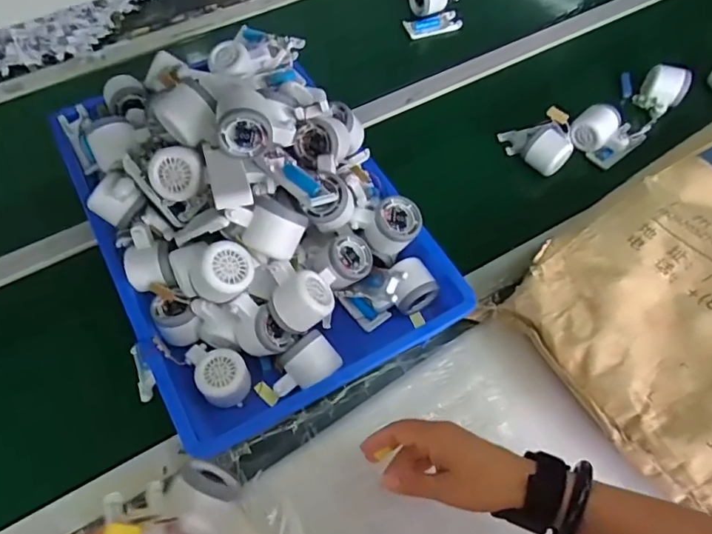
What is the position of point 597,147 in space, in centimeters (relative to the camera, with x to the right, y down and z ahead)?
(36.8, -18.0, 77.3)

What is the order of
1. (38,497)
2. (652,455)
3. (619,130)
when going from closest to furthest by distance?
(652,455)
(38,497)
(619,130)

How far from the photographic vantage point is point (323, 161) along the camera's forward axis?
576mm

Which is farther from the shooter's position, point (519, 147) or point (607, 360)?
point (519, 147)

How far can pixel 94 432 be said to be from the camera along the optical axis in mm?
715

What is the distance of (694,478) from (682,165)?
0.41 m

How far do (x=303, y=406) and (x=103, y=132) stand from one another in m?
0.41

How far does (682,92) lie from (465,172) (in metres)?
0.40

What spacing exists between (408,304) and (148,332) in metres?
0.31

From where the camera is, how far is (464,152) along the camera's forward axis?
70.5 centimetres

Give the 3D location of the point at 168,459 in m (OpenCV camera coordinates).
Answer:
(-0.219, 0.224, 0.555)

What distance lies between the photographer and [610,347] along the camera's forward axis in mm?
551

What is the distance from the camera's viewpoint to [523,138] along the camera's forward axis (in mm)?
789

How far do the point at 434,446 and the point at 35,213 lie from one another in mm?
860

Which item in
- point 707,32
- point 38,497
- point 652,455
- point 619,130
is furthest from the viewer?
point 707,32

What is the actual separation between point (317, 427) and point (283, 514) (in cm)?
9.9

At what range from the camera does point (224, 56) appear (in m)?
0.67

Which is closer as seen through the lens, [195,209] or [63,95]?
[195,209]

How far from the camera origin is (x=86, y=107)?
694mm

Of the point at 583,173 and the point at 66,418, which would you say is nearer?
the point at 66,418

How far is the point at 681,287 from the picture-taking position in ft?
1.92

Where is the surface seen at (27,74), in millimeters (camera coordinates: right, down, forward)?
(-564, -329, 837)

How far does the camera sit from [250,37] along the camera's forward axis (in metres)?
0.77
